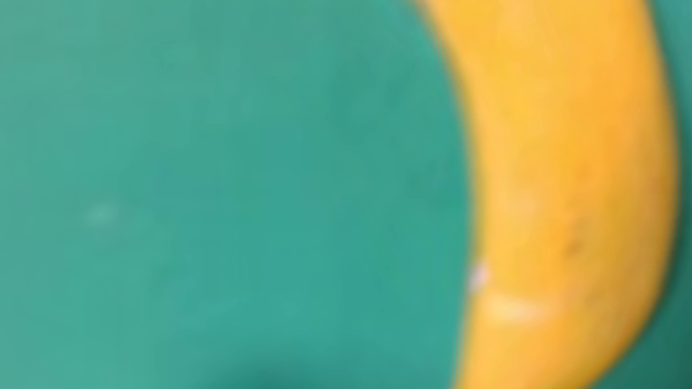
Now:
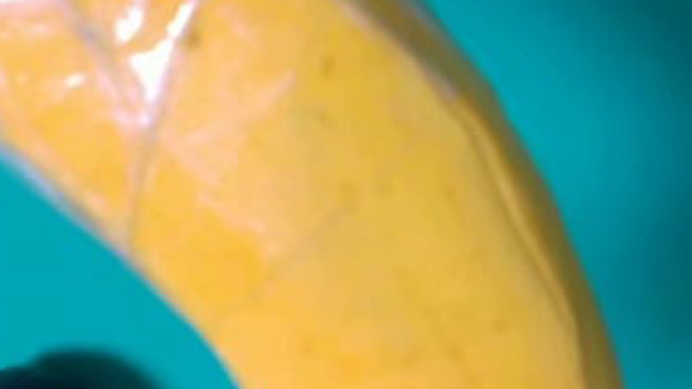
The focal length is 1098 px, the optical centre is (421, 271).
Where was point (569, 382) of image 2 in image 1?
moved
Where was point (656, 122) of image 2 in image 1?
out of view
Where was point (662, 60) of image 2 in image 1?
out of view
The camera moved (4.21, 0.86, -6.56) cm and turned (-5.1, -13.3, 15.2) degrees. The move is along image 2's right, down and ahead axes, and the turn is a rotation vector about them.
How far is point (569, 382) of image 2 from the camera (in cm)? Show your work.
In image 1: it moved, so can't triangulate
Depth by eye ~ 8.8 cm
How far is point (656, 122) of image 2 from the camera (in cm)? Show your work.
In image 1: out of view, so can't triangulate
Depth by eye ~ 24.6 cm
